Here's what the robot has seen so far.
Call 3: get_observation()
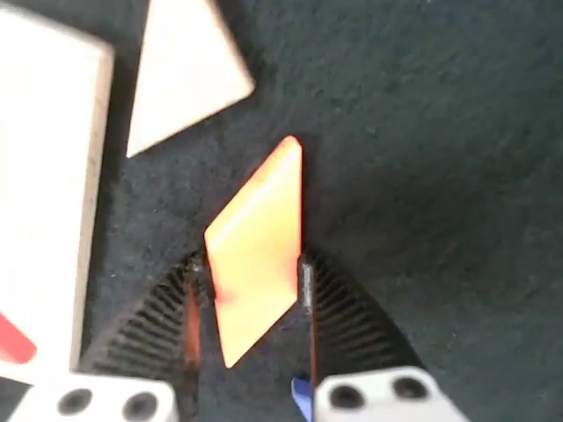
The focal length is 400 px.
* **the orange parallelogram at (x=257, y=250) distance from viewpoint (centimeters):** 11.4
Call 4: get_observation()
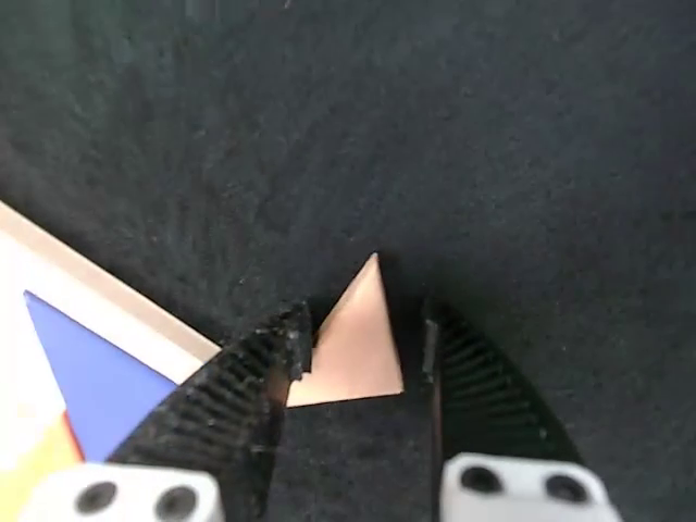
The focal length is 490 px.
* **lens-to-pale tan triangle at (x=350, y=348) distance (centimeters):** 12.2
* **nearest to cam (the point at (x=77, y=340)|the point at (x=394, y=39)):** point at (x=394, y=39)
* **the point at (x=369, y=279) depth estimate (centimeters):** 11.5
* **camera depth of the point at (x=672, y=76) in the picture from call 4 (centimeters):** 9.9
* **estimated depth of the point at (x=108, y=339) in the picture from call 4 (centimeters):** 12.2
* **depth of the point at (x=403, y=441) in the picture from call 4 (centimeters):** 13.9
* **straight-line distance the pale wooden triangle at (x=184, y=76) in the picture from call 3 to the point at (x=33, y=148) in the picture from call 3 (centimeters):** 4.5
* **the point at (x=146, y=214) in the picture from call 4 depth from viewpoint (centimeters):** 11.1
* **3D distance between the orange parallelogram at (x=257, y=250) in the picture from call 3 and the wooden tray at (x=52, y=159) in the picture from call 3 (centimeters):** 5.9
